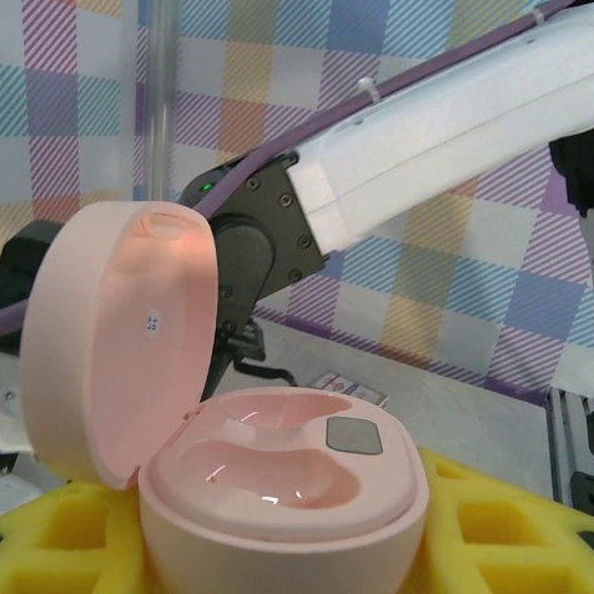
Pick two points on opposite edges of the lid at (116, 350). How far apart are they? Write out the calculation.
Actual size ≈ 3.5 cm
Opposite edges: (100, 482), (135, 203)
Size in the image = √((135 - 100)² + (482 - 203)²) = 281 px
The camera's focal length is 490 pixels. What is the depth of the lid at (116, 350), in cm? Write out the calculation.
Depth = focal length · actual size / size in the image = 490 · 3.5 / 281 = 6.1 cm
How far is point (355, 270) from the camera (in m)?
0.819
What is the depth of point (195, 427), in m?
0.076
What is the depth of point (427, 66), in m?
0.245
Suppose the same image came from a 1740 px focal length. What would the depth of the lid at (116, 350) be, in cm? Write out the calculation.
Depth = focal length · actual size / size in the image = 1740 · 3.5 / 281 = 21.7 cm
